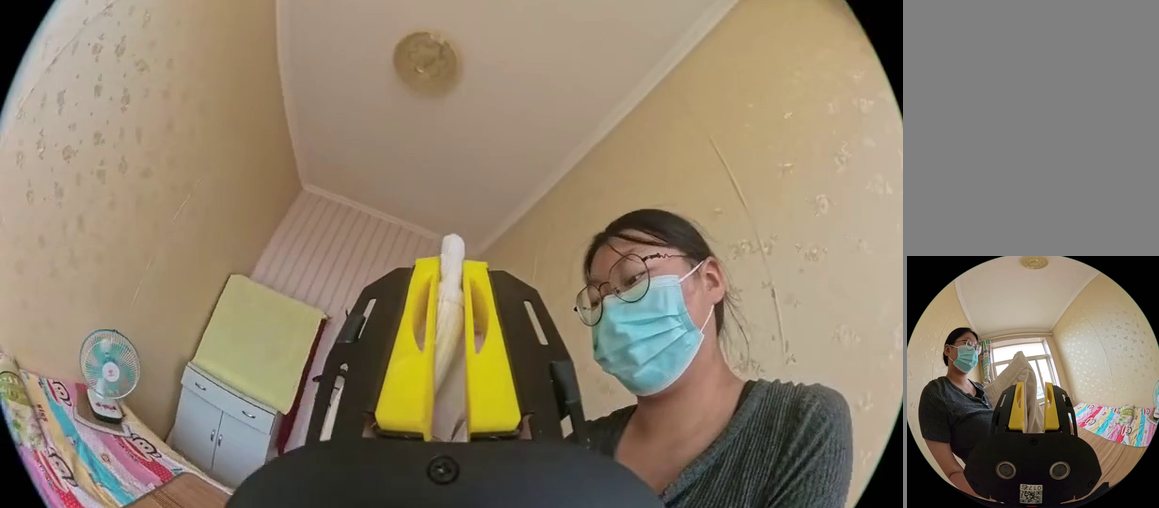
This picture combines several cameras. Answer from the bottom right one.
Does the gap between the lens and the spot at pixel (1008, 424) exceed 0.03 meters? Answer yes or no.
yes
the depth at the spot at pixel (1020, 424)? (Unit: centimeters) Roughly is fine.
6 centimeters
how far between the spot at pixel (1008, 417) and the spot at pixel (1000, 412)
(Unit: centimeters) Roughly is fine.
1 centimeter
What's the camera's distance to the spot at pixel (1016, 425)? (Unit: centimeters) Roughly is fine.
6 centimeters
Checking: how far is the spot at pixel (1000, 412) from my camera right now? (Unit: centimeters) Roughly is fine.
7 centimeters
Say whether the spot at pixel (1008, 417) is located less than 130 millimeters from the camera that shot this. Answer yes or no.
yes
